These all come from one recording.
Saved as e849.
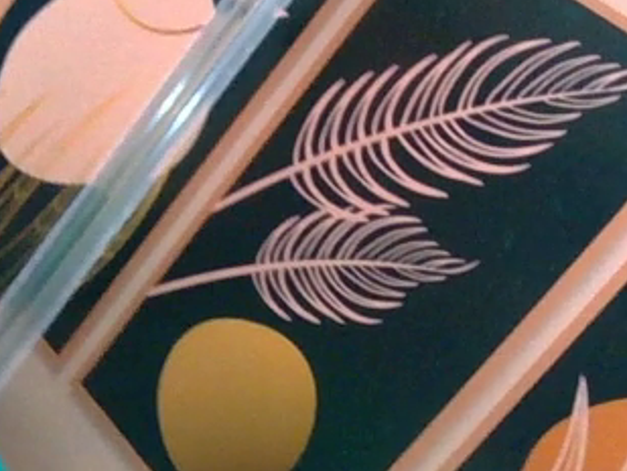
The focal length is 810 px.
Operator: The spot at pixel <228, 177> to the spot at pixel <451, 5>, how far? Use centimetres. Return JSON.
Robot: {"answer_cm": 27.6}
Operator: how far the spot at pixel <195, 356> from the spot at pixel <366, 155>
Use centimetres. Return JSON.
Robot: {"answer_cm": 26.8}
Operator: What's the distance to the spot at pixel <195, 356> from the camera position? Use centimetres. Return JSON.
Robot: {"answer_cm": 81.9}
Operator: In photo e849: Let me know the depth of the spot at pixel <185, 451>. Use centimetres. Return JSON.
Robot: {"answer_cm": 80.9}
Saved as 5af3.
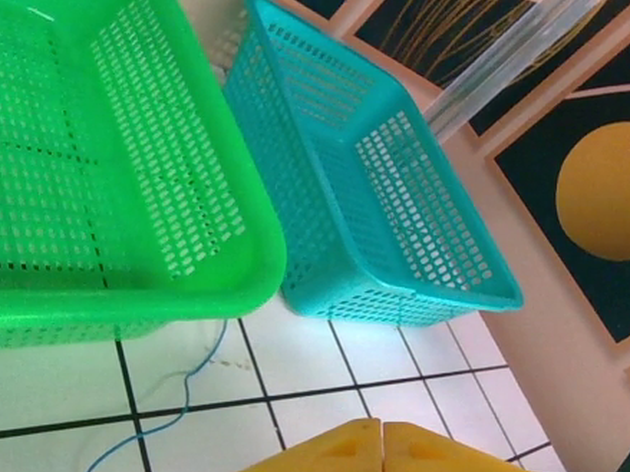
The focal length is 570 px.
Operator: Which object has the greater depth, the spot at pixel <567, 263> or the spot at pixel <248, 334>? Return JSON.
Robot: {"answer": "spot at pixel <567, 263>"}
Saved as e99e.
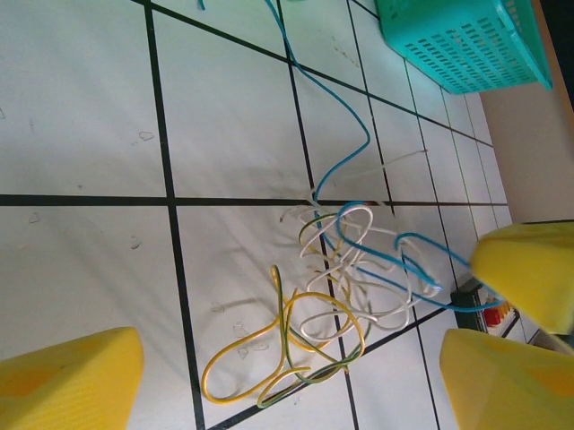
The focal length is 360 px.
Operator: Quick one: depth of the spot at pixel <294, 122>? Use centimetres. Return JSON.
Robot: {"answer_cm": 23.2}
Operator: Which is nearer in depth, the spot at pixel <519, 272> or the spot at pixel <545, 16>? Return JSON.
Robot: {"answer": "spot at pixel <519, 272>"}
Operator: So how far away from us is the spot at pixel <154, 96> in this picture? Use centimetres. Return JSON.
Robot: {"answer_cm": 16.4}
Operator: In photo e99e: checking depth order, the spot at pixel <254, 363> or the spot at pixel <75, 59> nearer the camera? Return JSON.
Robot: {"answer": "spot at pixel <75, 59>"}
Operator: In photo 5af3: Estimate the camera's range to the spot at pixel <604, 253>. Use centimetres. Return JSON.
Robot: {"answer_cm": 68.8}
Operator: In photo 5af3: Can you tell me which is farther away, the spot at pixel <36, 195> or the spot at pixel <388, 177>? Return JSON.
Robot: {"answer": "spot at pixel <388, 177>"}
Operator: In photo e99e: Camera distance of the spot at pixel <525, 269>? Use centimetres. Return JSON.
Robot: {"answer_cm": 13.3}
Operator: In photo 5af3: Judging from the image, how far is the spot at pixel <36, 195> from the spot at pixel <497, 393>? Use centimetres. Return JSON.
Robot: {"answer_cm": 50.1}
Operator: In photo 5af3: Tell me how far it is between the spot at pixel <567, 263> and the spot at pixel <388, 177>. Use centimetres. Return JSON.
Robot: {"answer_cm": 26.6}
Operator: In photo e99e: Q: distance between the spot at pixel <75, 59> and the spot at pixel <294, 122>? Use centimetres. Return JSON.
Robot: {"answer_cm": 12.8}
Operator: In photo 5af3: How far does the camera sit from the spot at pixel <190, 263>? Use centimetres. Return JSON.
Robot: {"answer_cm": 38.6}
